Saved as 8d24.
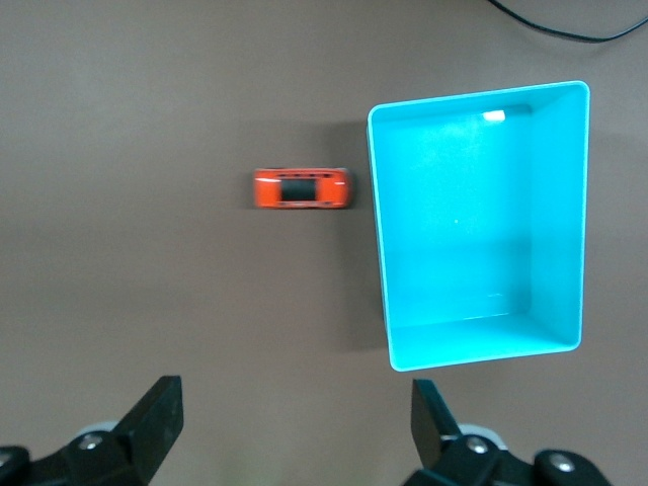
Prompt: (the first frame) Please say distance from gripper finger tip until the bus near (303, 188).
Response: 348mm

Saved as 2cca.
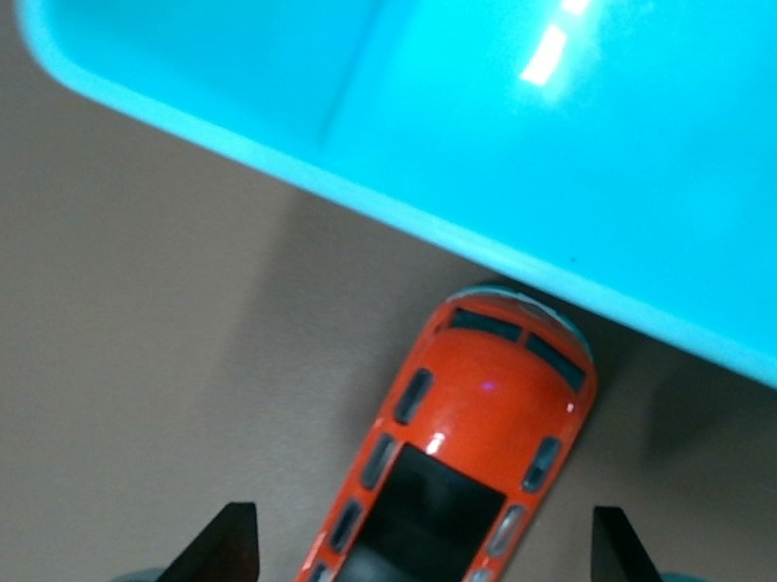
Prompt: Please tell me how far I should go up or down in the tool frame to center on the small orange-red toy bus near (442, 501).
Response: Up by 16mm

